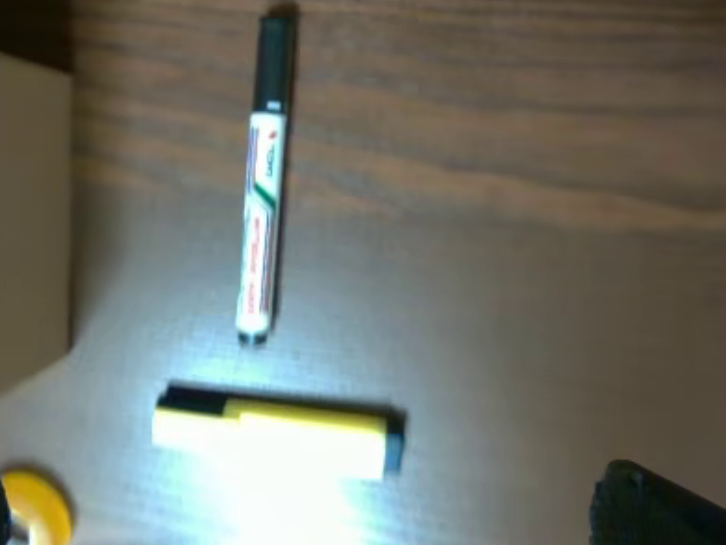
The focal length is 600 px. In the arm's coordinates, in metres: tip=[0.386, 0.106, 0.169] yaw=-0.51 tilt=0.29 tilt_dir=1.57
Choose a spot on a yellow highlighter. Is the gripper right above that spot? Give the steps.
Yellow highlighter: pixel (334, 440)
Where the gripper would land: (355, 298)
Gap right in the picture ≈ -0.008 m
Gap up in the picture ≈ -0.063 m
Picture right, in the arm's axes = (cos(yaw), sin(yaw)) = (cos(-0.51), sin(-0.51)) = (0.873, -0.488)
Picture up, in the arm's axes = (-sin(yaw), cos(yaw)) = (0.488, 0.873)
Move = gap right × picture right + gap up × picture up = -0.008 × (0.873, -0.488) + (-0.063) × (0.488, 0.873) = (-0.038, -0.051) m
Goal = tip + move = (0.386, 0.106) + (-0.038, -0.051) = (0.348, 0.055) m
Distance to move = √((-0.038)² + (-0.051)²) = 0.064 m
Lined up (within 0.02 m)? 0.064 ≥ 0.02, so no
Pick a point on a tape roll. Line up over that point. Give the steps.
Tape roll: pixel (37, 505)
Where the gripper would land: (355, 298)
Gap right in the picture ≈ -0.161 m
Gap up in the picture ≈ -0.112 m
Picture right, in the arm's axes = (cos(yaw), sin(yaw)) = (cos(-0.51), sin(-0.51)) = (0.873, -0.488)
Picture up, in the arm's axes = (-sin(yaw), cos(yaw)) = (0.488, 0.873)
Move = gap right × picture right + gap up × picture up = -0.161 × (0.873, -0.488) + (-0.112) × (0.488, 0.873) = (-0.195, -0.019) m
Goal = tip + move = (0.386, 0.106) + (-0.195, -0.019) = (0.191, 0.087) m
Distance to move = √((-0.195)² + (-0.019)²) = 0.196 m
Lined up to begin with (within 0.02 m)? 0.196 ≥ 0.02, so no
